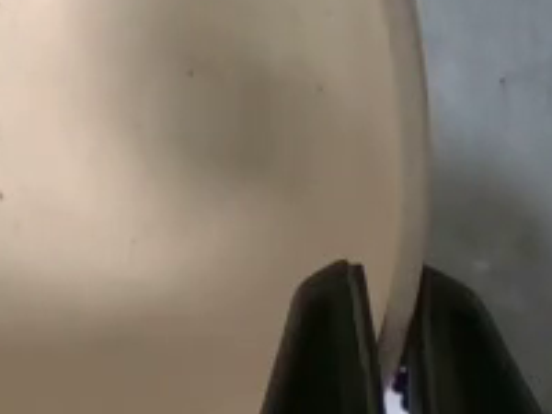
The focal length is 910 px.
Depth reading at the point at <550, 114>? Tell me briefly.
Roughly 0.651 m.
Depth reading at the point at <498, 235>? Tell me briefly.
Roughly 0.664 m.
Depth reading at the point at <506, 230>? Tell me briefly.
Roughly 0.661 m.
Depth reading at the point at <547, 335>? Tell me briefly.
Roughly 0.652 m.
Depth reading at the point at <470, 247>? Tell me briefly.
Roughly 0.669 m.
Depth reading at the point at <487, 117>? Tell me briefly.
Roughly 0.664 m.
